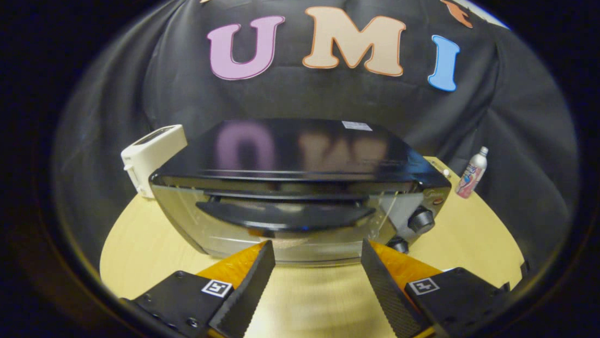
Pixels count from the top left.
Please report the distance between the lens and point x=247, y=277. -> Estimated at 0.083 m.
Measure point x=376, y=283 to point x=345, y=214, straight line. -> Straight line: 0.066 m.
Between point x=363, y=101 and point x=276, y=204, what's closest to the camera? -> Closer: point x=276, y=204
